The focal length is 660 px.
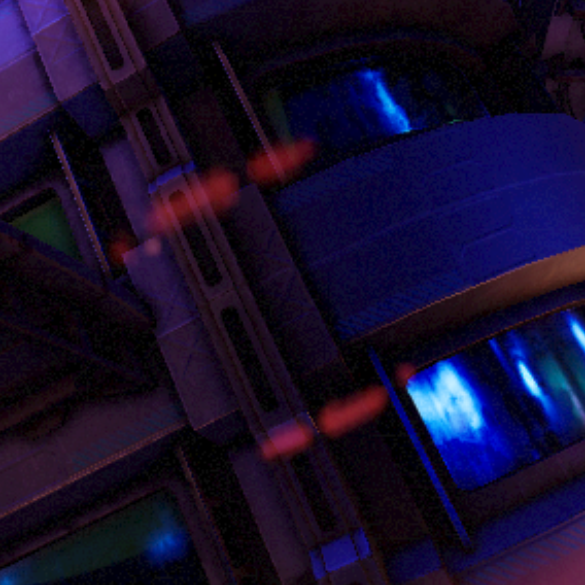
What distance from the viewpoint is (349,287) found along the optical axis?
4.87 m

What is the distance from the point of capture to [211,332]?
468 cm

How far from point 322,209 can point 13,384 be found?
2.65 meters

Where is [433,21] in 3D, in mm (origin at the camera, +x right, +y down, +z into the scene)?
(1435, -2740, 6858)

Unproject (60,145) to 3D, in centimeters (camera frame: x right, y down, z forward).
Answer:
(-204, -129, 585)

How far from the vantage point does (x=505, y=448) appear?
523 cm

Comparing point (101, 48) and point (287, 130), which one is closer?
point (101, 48)

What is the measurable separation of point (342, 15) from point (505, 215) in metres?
2.49

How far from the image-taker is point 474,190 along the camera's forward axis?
5.19m

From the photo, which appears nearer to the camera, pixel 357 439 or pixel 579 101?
pixel 357 439

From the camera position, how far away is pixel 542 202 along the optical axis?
536 cm

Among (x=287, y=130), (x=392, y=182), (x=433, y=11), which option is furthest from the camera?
(x=433, y=11)

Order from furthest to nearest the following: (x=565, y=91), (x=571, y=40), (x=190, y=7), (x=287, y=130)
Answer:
(x=565, y=91)
(x=571, y=40)
(x=287, y=130)
(x=190, y=7)

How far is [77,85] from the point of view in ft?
18.4

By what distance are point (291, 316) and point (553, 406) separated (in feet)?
7.81

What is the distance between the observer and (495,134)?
5543 mm

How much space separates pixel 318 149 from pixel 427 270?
1.85 m

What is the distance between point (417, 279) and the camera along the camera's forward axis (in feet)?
15.9

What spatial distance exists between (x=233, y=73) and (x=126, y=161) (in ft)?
4.10

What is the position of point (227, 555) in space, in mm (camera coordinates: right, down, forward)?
(-477, 1942, 4766)

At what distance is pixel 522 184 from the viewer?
5.38m

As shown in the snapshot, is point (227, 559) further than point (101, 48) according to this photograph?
No

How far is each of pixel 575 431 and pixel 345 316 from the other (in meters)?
2.22
